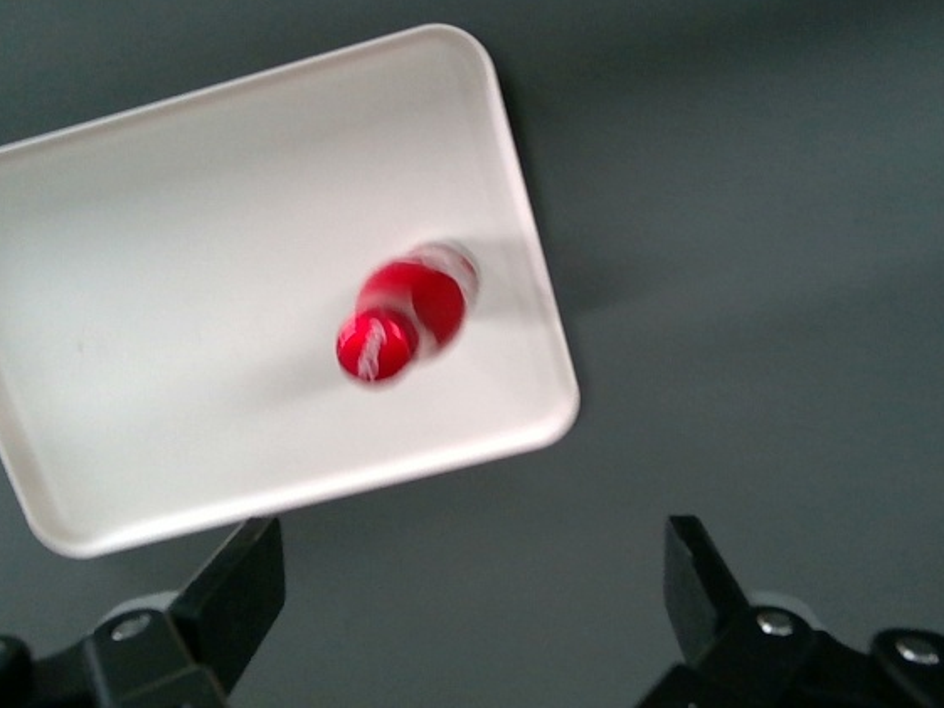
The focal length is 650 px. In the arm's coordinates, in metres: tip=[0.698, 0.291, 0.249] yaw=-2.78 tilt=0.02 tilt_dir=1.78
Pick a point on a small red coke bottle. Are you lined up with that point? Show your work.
Small red coke bottle: pixel (416, 300)
Going straight down, the gripper lands at: (495, 329)
Offset right in the picture ≈ -0.034 m
Offset up in the picture ≈ 0.032 m
Picture right, in the arm's axes = (cos(yaw), sin(yaw)) = (cos(-2.78), sin(-2.78)) = (-0.935, -0.354)
Picture up, in the arm's axes = (-sin(yaw), cos(yaw)) = (0.354, -0.935)
Move = offset right × picture right + offset up × picture up = -0.034 × (-0.935, -0.354) + 0.032 × (0.354, -0.935) = (0.043, -0.018) m
New position = tip + move = (0.698, 0.291) + (0.043, -0.018) = (0.741, 0.273) m
Distance to move = √(0.043² + (-0.018)²) = 0.047 m
Lined up (within 0.02 m)? 0.047 ≥ 0.02, so no
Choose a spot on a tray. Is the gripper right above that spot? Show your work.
Tray: pixel (169, 254)
Going straight down, the gripper lands at: (495, 329)
Offset right in the picture ≈ -0.200 m
Offset up in the picture ≈ 0.051 m
Picture right, in the arm's axes = (cos(yaw), sin(yaw)) = (cos(-2.78), sin(-2.78)) = (-0.935, -0.354)
Picture up, in the arm's axes = (-sin(yaw), cos(yaw)) = (0.354, -0.935)
Move = offset right × picture right + offset up × picture up = -0.200 × (-0.935, -0.354) + 0.051 × (0.354, -0.935) = (0.205, 0.023) m
New position = tip + move = (0.698, 0.291) + (0.205, 0.023) = (0.903, 0.314) m
Distance to move = √(0.205² + 0.023²) = 0.206 m
Lined up (within 0.02 m)? 0.206 ≥ 0.02, so no
